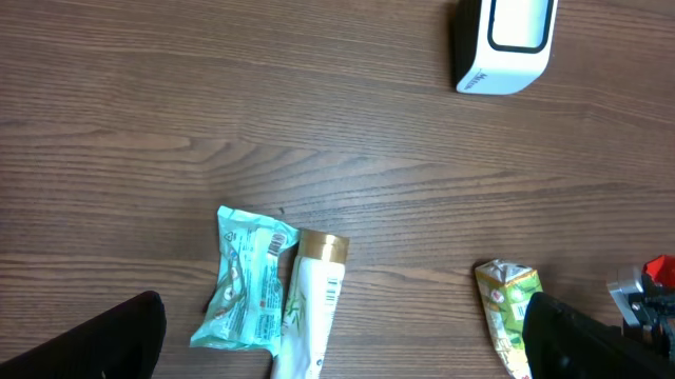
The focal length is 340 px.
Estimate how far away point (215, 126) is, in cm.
35.0
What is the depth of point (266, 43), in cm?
36.9
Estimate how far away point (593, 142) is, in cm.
44.1
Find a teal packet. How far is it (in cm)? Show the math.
Location: (239, 326)
Endpoints: (233, 349), (262, 216)
Span in pixels = √((262 - 233)² + (349 - 216)²) = 136 px
Real span ≈ 12.2 cm
Depth = focal length · real span / span in pixels = 340 · 12.2 / 136 = 30.5 cm
